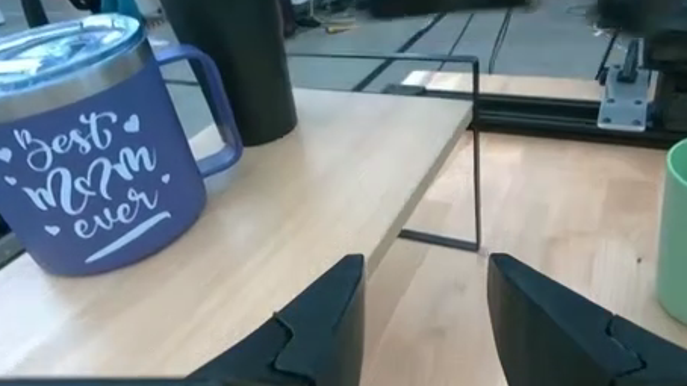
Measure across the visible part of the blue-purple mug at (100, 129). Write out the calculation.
Actual size ≈ 14.0 cm
Edge pixels: (29, 31), (178, 237)
Size in pixels = √((178 − 29)² + (237 − 31)²) = 254 px
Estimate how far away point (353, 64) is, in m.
3.257
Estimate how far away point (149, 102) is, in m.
0.241
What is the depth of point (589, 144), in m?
0.572
